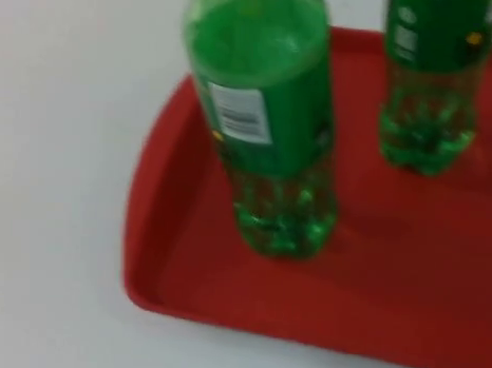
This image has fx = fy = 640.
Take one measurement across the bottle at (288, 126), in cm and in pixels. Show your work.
Physical span: about 6.2 cm
Edges: (211, 131), (333, 124)
Apparent span = sqrt((333 - 211)^2 + (131 - 124)^2) = 122 px
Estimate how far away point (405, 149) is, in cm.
41.6
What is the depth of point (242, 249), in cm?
41.8
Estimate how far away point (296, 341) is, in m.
0.375
